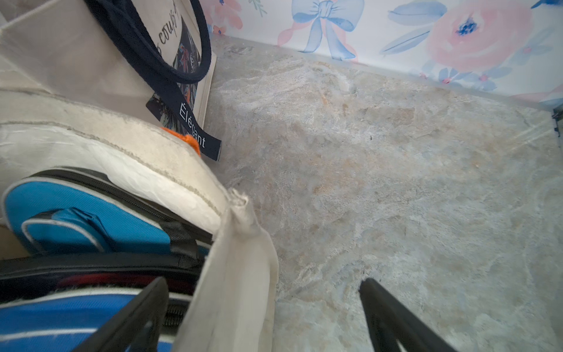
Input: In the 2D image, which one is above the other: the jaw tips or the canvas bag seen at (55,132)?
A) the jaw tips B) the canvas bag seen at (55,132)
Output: B
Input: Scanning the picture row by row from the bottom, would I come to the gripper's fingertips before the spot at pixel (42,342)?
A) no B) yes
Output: A
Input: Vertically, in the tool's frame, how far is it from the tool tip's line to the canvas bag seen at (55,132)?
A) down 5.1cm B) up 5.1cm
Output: B
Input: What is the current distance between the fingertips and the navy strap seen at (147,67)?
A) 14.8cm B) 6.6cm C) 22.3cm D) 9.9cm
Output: C
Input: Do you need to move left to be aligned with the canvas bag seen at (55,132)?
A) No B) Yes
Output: B
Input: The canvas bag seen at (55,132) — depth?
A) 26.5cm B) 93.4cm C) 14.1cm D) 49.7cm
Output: C
